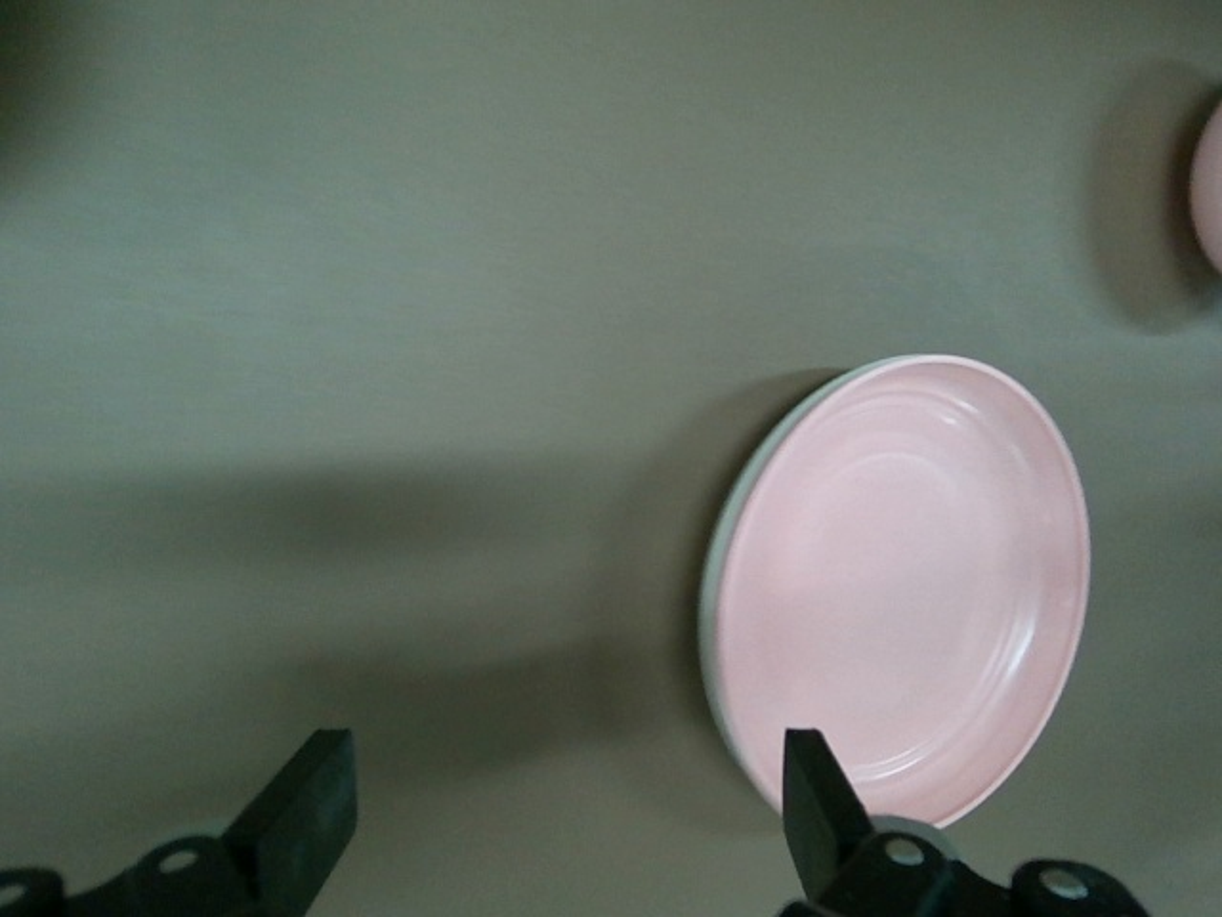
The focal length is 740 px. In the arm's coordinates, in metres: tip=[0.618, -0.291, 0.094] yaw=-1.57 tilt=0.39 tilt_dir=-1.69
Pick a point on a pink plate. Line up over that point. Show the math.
Pink plate: at (898, 574)
Where the gripper would land: (475, 609)
Error right in the image ~ 0.181 m
Error up in the image ~ -0.008 m, after correcting for the viewing angle (in raw pixels, the point is above the landing spot)
Image right, in the arm's axes = (cos(yaw), sin(yaw)) = (cos(-1.57), sin(-1.57)) = (0.001, -1.000)
Image up, in the arm's axes = (-sin(yaw), cos(yaw)) = (1.000, 0.001)
Move = error right * image right + error up * image up = 0.181 * (0.001, -1.000) + (-0.008) * (1.000, 0.001) = (-0.008, -0.181) m
Target = tip + move = (0.618, -0.291) + (-0.008, -0.181) = (0.610, -0.472) m
Length of the move = sqrt((-0.008)**2 + (-0.181)**2) = 0.181 m
Lined up already (within 0.02 m)? 0.181 >= 0.02, so no
